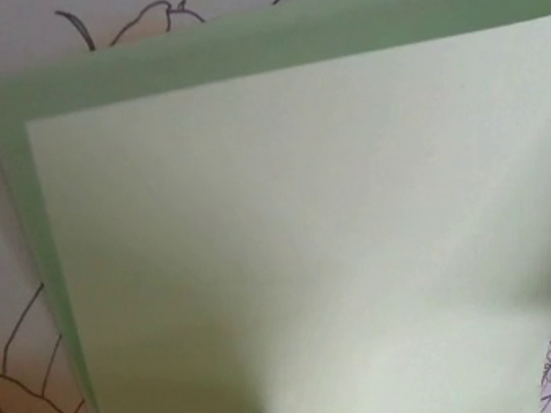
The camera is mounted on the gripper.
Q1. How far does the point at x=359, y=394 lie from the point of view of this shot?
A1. 0.100 metres.

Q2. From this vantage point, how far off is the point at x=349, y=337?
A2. 0.095 metres.

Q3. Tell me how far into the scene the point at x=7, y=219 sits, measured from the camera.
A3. 0.063 metres.

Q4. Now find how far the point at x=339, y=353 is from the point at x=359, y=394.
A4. 0.010 metres.

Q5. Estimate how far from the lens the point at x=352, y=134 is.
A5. 0.084 metres.

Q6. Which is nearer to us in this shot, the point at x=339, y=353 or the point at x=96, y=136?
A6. The point at x=96, y=136.

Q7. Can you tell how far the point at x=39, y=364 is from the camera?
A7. 0.068 metres.

